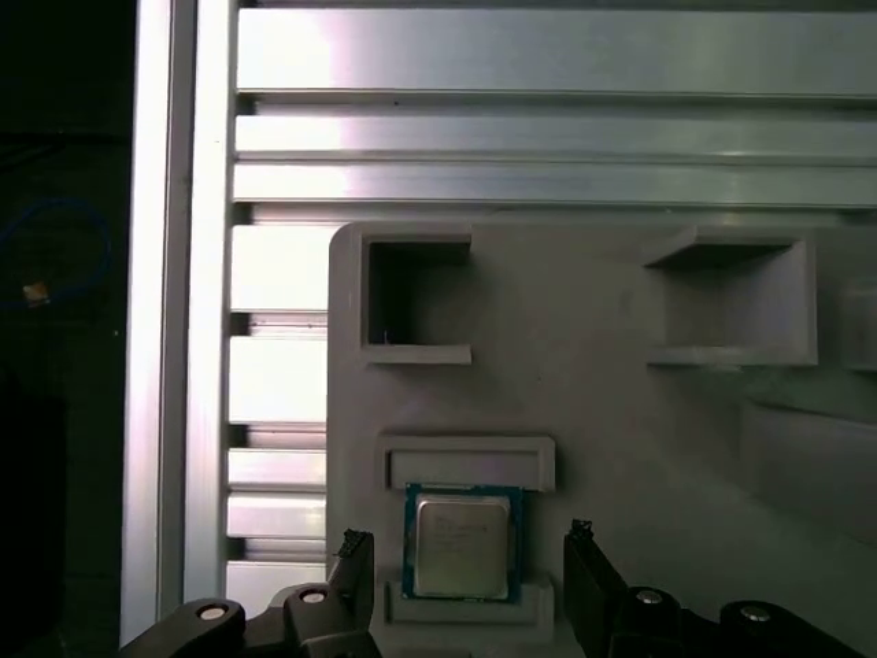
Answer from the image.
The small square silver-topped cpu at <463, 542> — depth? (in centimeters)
16.9 cm

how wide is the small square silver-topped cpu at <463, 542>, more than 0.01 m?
yes

